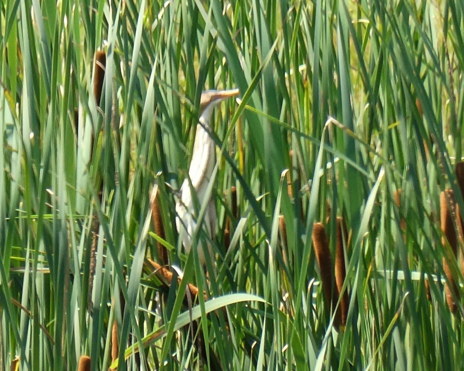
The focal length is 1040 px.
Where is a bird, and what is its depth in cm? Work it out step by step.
Position in the image: (200, 178)
Edge pixels: (200, 262), (211, 90)
Size in pixels = √((211 - 200)² + (262 - 90)²) = 172 px
Real size ≈ 28.0 cm
Depth = focal length · real size / size in pixels = 1040 · 28.0 / 172 = 169.3 cm
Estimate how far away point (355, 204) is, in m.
1.132
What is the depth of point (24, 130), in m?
1.105
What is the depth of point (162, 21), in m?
1.238
